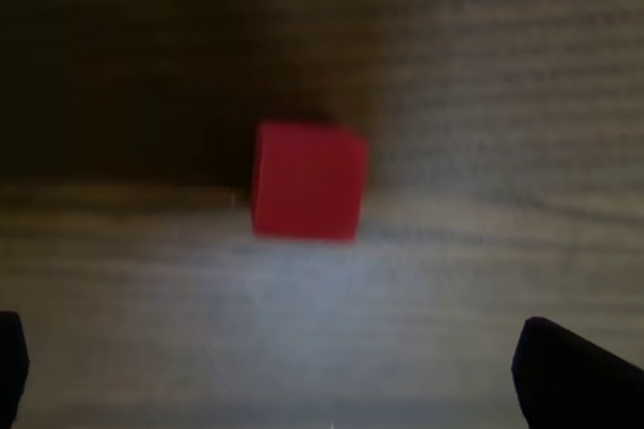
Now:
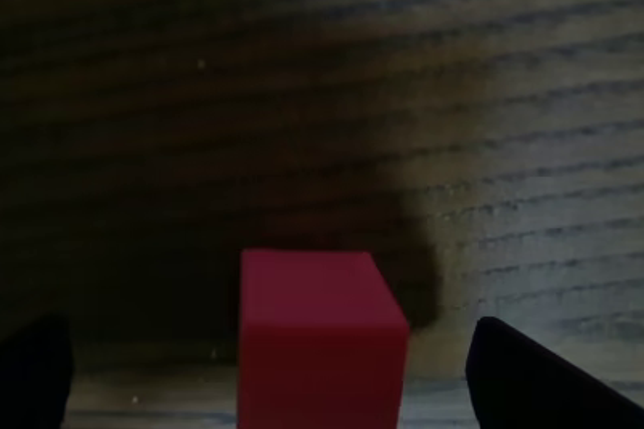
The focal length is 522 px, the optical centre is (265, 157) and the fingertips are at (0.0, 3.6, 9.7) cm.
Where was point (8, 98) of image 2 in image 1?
[113, 5]
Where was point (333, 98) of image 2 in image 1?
[326, 21]
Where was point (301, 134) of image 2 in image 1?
[303, 43]
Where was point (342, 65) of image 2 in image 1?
out of view
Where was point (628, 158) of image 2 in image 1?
[518, 74]
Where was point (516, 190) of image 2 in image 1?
[445, 92]
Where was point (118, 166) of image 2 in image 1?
[181, 56]
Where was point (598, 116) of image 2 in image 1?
[497, 44]
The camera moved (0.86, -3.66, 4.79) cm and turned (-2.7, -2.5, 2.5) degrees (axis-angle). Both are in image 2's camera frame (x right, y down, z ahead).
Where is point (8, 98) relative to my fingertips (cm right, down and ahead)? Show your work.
Same point in image 1: (113, 5)
Lens distortion: small
With the camera's turn undone = (113, 5) rotated by (2.7, 2.5, -2.5) degrees = (128, -14)
Parallax in x = 128 - 8 = 120 px
Pixels from centre = 128 - 265 = -137 px
Depth = (focal length * move right - pixels from centre * move ahead) / parallax = (522 * 0.86 - (-137) * 4.79) / 120 = (448.92 - (-656.23)) / 120 = 1105.15 / 120 = 9.2 cm
Right of the camera = (x - centre x) * depth / focal length = (8 - 265) * 9.2 / 522 = -4.5 cm
Down from the camera = (y - centre y) * depth / focal length = (98 - 157) * 9.2 / 522 = -1.0 cm
From the fingertips = (right, down, depth) - fingertips = (-4.5, -1.0, 9.2) - (0.0, 3.6, 9.7) = (-4.5, -4.6, -0.5) cm
Between the fingers? no
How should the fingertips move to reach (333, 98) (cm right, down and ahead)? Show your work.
Same point in image 1: (326, 21)
Lens distortion: small
With the camera's turn undone = (326, 21) rotated by (2.7, 2.5, -2.5) degrees = (344, -10)
Parallax in y = -10 - 98 = -108 px
Pixels from centre = -10 - 157 = -167 px
Depth = (focal length * move down - pixels from centre * move ahead) / parallax = (522 * (-3.66) - (-167) * 4.79) / (-108) = (-1910.52 - (-799.93)) / (-108) = -1110.59 / (-108) = 10.3 cm
Right of the camera = (x - centre x) * depth / focal length = (333 - 265) * 10.3 / 522 = 1.3 cm
Down from the camera = (y - centre y) * depth / focal length = (98 - 157) * 10.3 / 522 = -1.2 cm
From the fingertips = (right, down, depth) - fingertips = (1.3, -1.2, 10.3) - (0.0, 3.6, 9.7) = (1.3, -4.8, 0.6) cm
Between the fingers? no
